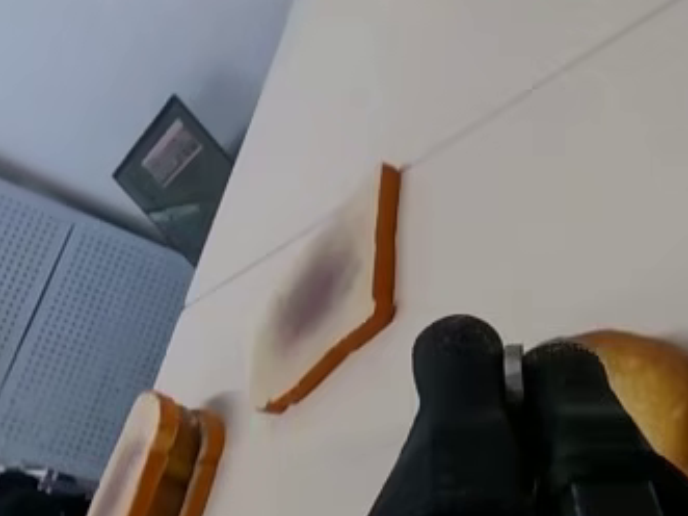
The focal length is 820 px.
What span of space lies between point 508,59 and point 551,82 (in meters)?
0.05

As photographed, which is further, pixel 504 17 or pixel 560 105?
pixel 504 17

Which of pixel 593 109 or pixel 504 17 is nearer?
pixel 593 109

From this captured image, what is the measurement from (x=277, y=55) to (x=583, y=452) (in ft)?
2.77

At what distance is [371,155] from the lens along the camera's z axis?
0.51 m

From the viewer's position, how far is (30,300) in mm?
1526

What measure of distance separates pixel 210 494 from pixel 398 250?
0.21m

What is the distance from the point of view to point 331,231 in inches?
18.58

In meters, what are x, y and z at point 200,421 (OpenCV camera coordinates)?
(-0.092, 0.107, 0.536)

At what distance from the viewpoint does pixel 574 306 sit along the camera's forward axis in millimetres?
269

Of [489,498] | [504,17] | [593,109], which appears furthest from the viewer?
[504,17]

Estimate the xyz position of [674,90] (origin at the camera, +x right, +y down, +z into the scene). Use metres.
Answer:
(0.112, -0.057, 0.272)

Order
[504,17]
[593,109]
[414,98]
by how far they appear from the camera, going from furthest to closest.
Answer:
[414,98] > [504,17] > [593,109]

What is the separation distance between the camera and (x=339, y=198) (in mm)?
525

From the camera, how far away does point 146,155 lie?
1227mm

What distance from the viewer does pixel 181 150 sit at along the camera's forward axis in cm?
115.6

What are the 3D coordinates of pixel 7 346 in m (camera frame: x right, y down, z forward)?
(-0.592, 0.158, 1.493)

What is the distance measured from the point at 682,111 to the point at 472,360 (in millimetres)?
207

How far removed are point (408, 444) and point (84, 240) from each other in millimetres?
1593

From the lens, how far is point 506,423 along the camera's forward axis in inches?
3.01

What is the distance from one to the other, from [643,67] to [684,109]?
3.7 centimetres

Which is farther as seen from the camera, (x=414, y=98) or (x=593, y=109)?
(x=414, y=98)

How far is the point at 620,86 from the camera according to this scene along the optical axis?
0.30 meters
